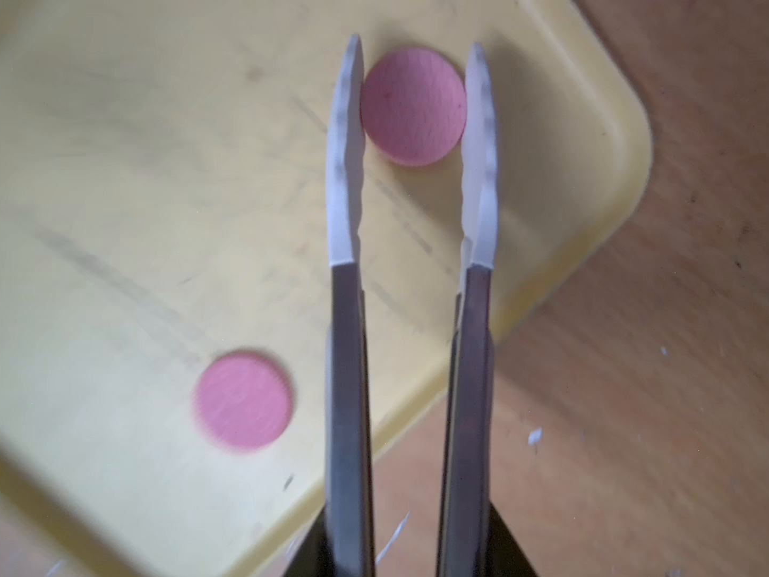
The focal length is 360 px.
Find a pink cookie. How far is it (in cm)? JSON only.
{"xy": [411, 94], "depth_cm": 14.4}
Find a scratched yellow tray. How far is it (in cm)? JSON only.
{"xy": [103, 138], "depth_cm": 14.8}
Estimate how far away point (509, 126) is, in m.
0.16
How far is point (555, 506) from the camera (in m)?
0.18
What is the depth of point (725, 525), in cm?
18.6
